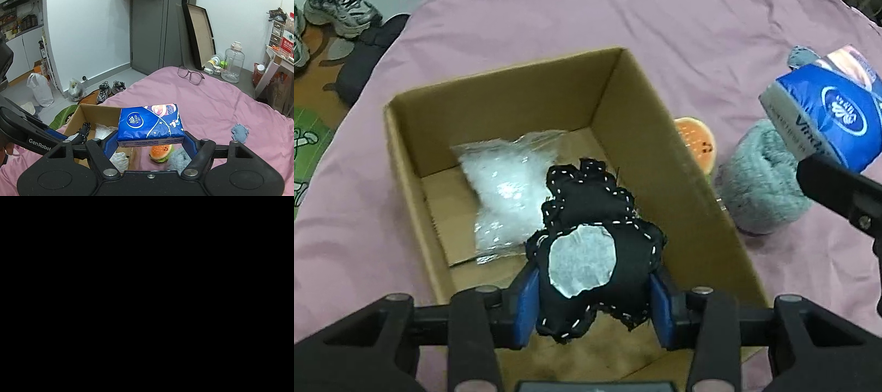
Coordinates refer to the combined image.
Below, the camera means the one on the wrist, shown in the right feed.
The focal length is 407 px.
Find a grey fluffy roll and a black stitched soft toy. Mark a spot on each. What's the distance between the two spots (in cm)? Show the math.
Grey fluffy roll: pixel (765, 186), depth ≈ 29.1 cm
Black stitched soft toy: pixel (593, 248), depth ≈ 14.5 cm
Gap across the image ≈ 13.2 cm
Depth gap = 29.1 - 14.5 = 14.6 cm
Straight-line distance = sqrt(gap across the image^2 + depth gap^2) = sqrt(13.2^2 + 14.6^2) = 19.7 cm
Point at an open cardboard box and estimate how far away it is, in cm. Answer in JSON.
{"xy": [631, 96], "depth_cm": 26.4}
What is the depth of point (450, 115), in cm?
23.6
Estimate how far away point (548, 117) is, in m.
0.289
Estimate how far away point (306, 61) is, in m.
0.789
